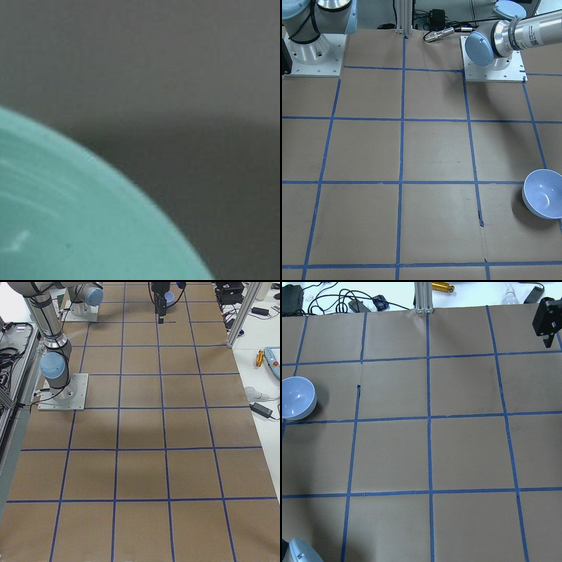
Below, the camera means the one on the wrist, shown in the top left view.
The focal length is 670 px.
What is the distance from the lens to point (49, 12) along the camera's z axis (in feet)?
0.580

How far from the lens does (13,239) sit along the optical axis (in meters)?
0.172

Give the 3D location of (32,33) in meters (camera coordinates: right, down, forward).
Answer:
(-0.028, -0.028, 0.178)

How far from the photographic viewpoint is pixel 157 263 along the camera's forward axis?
6.79 inches

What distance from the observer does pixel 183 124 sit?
177 mm

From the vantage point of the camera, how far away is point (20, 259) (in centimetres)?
17.3

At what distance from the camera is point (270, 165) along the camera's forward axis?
0.176 m

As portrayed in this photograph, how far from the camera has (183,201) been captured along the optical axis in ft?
0.587

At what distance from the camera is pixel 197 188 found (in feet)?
0.585

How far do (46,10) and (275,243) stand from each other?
8.7 centimetres

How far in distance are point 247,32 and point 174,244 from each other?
59 millimetres

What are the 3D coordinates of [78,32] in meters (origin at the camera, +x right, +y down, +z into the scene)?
(-0.016, -0.028, 0.177)

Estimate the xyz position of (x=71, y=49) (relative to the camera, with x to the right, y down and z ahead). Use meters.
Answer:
(-0.018, -0.024, 0.177)

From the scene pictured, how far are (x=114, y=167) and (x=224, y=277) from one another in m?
0.043

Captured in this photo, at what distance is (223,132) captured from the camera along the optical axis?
17.6cm

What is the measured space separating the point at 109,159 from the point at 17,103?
0.029 metres

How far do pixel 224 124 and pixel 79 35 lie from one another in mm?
45
